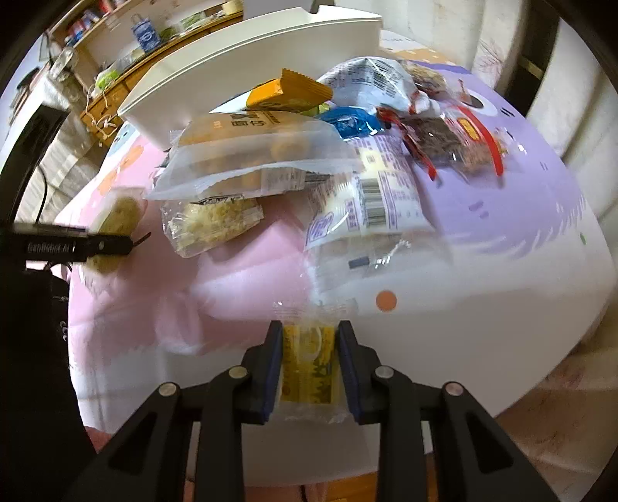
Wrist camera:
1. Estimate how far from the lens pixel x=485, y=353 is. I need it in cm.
10.7 cm
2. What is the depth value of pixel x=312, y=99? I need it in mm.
130 mm
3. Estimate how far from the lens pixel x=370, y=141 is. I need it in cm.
12.9 cm
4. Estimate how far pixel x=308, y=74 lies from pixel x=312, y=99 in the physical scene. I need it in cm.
11.1 cm
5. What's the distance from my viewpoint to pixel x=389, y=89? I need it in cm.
13.7 cm
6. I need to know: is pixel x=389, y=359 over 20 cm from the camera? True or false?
false
